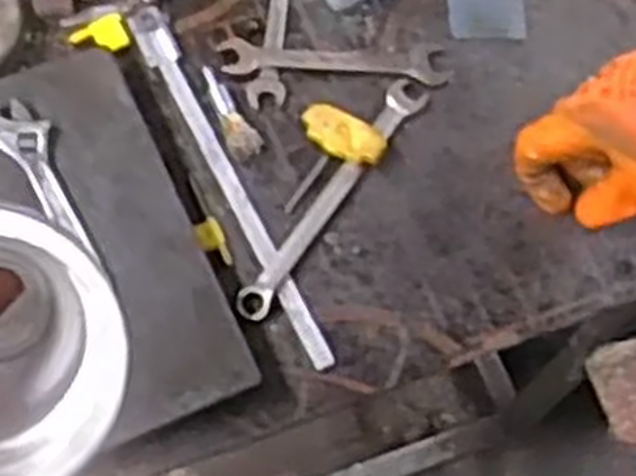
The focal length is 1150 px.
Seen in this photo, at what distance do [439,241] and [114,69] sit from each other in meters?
0.24

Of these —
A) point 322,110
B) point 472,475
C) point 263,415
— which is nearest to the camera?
point 263,415

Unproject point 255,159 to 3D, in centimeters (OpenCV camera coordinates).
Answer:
(-4.1, -5.2, 75.9)

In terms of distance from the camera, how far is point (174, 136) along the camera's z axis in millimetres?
760

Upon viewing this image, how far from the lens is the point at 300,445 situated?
1.51 metres

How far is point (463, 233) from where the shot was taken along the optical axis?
75.4 centimetres

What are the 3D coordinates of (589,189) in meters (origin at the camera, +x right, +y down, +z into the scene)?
(0.179, -0.032, 0.764)

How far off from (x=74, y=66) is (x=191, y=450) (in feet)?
0.87

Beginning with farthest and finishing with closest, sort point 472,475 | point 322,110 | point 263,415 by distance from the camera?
point 472,475 > point 322,110 > point 263,415

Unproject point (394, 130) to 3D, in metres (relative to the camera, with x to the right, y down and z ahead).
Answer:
(0.052, -0.073, 0.777)

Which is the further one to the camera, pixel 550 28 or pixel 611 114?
pixel 550 28

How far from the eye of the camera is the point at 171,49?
78.3 cm

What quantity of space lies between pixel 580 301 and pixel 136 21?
0.35 metres

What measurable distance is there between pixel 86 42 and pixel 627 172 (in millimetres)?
365

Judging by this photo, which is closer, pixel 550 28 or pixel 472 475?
pixel 550 28

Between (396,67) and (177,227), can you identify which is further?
(396,67)

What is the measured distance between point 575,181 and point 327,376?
0.706ft

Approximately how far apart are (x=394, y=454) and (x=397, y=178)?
2.588ft

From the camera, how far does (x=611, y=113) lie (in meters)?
0.70

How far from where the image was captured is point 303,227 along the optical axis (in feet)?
2.43

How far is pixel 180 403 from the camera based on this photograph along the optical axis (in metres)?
0.66

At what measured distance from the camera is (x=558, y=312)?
740 millimetres

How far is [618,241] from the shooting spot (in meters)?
0.77
